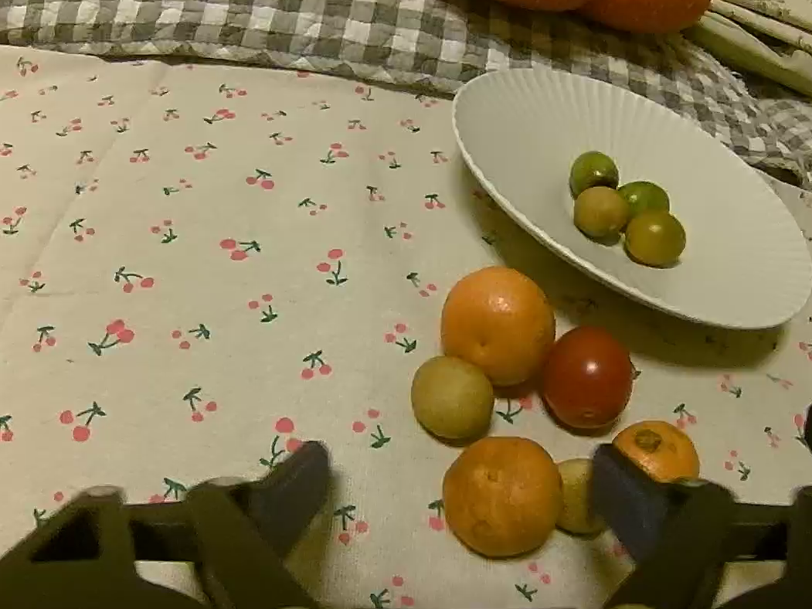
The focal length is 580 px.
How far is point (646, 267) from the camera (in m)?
0.282
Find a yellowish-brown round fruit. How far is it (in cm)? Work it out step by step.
Position in the image: (450, 392)
Edges: (410, 391), (493, 405)
Size in pixels = sqrt((493 - 410)**2 + (405 - 391)**2) = 84 px
Real size ~ 2.8 cm
Distance from the camera = focal length * real size / size in pixels = 580 * 2.8 / 84 = 19.3 cm
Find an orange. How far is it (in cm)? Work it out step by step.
Position in the image: (497, 323)
Edges: (450, 293), (547, 353)
Size in pixels = sqrt((547 - 450)**2 + (353 - 293)**2) = 114 px
Real size ~ 4.0 cm
Distance from the camera = focal length * real size / size in pixels = 580 * 4.0 / 114 = 20.4 cm
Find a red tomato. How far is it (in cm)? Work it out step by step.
Position in the image: (587, 372)
Edges: (582, 429), (593, 327)
Size in pixels = sqrt((593 - 582)**2 + (429 - 327)**2) = 103 px
Real size ~ 3.7 cm
Distance from the camera = focal length * real size / size in pixels = 580 * 3.7 / 103 = 20.8 cm
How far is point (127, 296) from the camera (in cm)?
19.4
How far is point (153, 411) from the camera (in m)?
0.169
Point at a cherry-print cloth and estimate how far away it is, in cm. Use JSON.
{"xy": [150, 277], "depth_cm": 20.3}
